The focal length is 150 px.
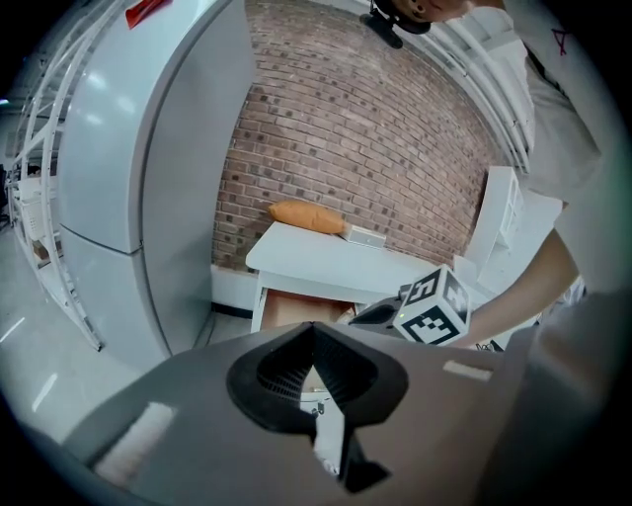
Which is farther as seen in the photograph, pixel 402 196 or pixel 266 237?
pixel 402 196

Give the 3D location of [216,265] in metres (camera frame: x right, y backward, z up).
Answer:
(-0.634, -0.866, -0.085)

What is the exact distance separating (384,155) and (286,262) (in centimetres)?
93.4

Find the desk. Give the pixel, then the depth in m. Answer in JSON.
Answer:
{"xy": [325, 259], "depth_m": 0.420}

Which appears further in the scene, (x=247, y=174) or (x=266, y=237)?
(x=247, y=174)

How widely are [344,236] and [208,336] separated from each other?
3.437 ft

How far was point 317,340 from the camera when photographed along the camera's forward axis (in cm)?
9.6

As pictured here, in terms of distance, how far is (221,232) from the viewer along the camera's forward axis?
802 millimetres

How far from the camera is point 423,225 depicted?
1.022m

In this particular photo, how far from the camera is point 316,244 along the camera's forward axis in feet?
1.782

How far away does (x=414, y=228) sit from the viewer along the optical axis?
1.017m

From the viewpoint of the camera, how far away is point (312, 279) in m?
0.301

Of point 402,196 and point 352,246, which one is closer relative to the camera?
point 352,246

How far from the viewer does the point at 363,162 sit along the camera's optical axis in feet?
2.603

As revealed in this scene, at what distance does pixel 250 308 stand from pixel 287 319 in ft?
2.243

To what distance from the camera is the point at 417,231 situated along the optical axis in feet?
3.384

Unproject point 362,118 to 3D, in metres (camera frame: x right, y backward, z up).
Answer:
(0.289, -0.691, 0.804)

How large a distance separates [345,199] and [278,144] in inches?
19.09
